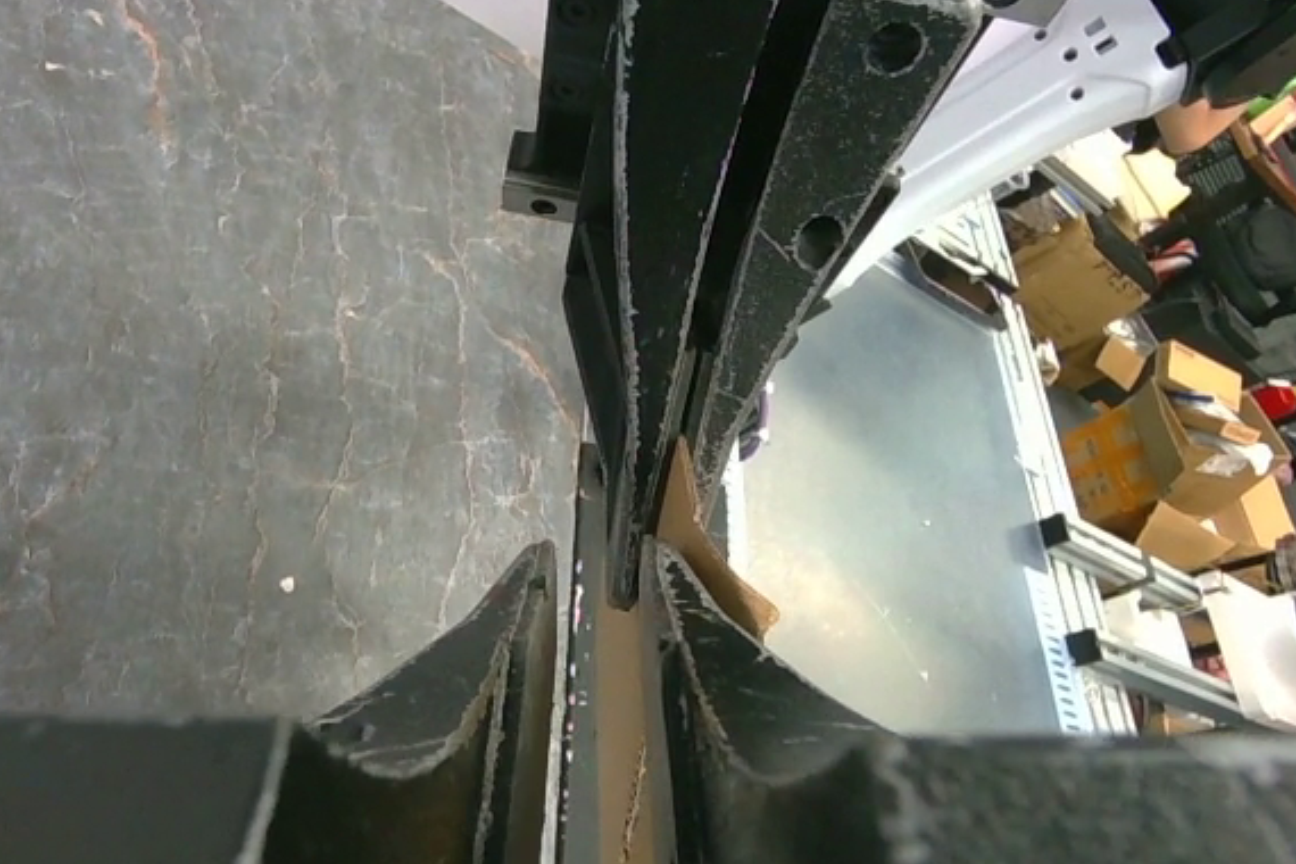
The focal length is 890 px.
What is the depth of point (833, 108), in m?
0.13
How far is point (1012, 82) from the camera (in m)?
0.42
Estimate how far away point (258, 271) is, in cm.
46.1
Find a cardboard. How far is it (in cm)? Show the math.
Position in the image: (1181, 371)
Endpoints: (1156, 361), (1243, 388)
Apparent size = √((1243 - 1156)² + (388 - 361)²) = 91 px
Real size ≈ 25.3 cm
Distance from the camera = focal length · real size / apparent size = 890 · 25.3 / 91 = 247.4 cm
